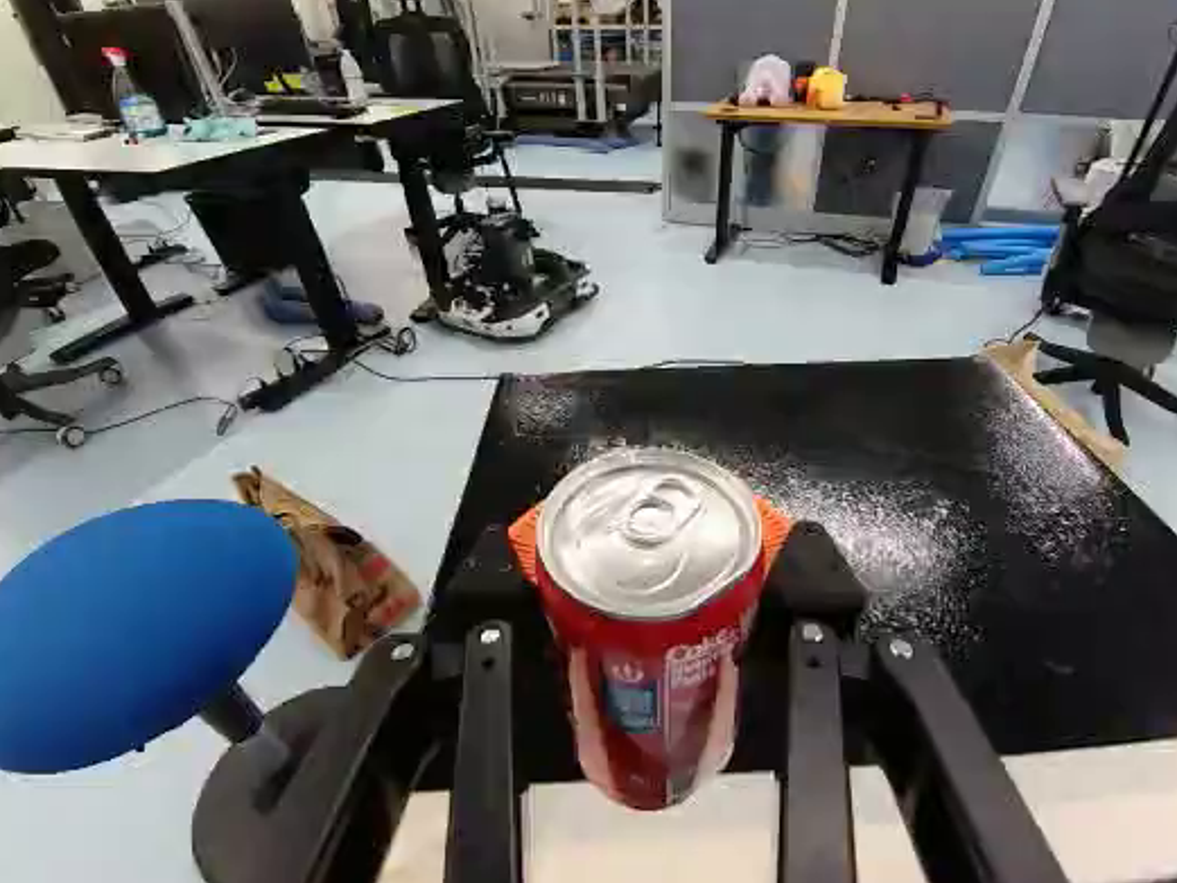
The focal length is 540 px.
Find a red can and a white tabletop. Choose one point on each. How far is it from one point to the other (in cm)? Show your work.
Red can: at (669, 671), depth ≈ 13.1 cm
White tabletop: at (73, 152), depth ≈ 152.2 cm
Offset across the image ≈ 188.9 cm
Depth offset = 152.2 - 13.1 = 139.1 cm
Total distance = sqrt(offset across the image^2 + depth offset^2) = sqrt(188.9^2 + 139.1^2) = 234.6 cm
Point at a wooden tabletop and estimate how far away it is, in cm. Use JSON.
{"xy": [837, 118], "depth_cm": 227.0}
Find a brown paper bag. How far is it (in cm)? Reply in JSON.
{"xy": [335, 563], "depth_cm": 98.3}
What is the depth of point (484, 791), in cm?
9.3
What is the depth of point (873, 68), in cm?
258.5
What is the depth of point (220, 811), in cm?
81.3
